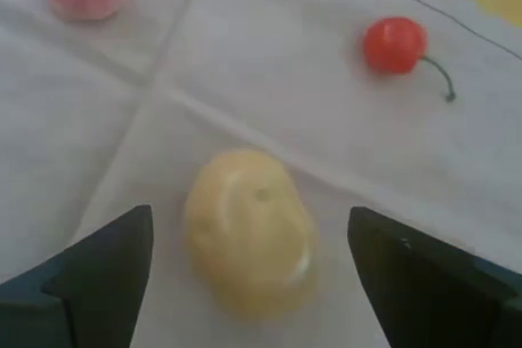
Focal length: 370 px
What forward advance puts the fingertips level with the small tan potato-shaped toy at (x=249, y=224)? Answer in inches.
0.3 inches
